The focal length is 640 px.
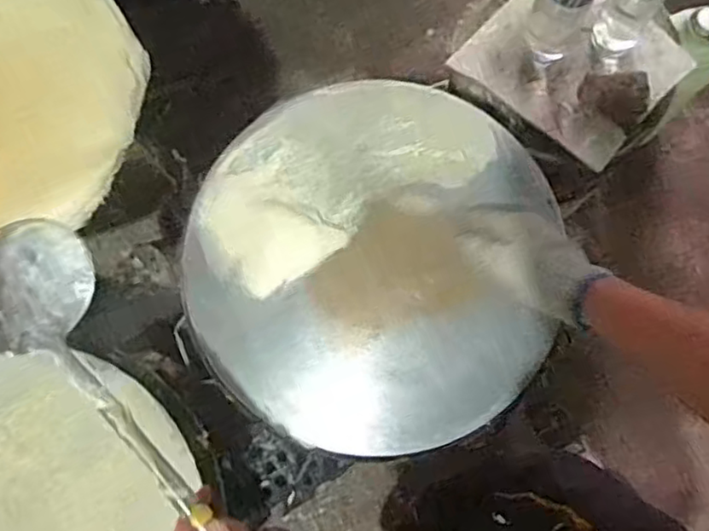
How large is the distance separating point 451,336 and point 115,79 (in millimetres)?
458

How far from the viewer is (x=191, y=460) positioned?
0.637m

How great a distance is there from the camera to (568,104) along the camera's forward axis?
1.024m

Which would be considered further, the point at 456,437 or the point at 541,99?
the point at 541,99

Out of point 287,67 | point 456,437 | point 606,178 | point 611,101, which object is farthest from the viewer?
point 287,67

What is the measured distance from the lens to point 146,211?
905mm

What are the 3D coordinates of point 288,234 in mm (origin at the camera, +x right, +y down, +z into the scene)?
(-67, -31, 660)

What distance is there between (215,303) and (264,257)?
6.7cm

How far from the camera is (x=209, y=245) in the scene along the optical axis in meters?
0.656

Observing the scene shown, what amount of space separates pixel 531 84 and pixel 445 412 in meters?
0.625

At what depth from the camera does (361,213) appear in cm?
66.4

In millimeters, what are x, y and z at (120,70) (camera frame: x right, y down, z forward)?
(-255, -214, 717)

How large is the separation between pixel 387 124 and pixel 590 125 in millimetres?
468

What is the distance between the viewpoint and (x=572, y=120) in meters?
1.007

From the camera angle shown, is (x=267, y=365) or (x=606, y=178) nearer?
(x=267, y=365)

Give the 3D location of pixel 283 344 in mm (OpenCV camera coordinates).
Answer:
(-71, 80, 648)

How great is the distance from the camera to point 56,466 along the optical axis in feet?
2.056

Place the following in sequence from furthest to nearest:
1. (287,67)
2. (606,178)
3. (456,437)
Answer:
(287,67), (606,178), (456,437)

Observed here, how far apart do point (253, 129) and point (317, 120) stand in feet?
0.226

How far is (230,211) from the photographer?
66.3cm

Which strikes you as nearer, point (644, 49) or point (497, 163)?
point (497, 163)

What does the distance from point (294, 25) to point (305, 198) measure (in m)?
1.086

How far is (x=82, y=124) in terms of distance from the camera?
2.334ft
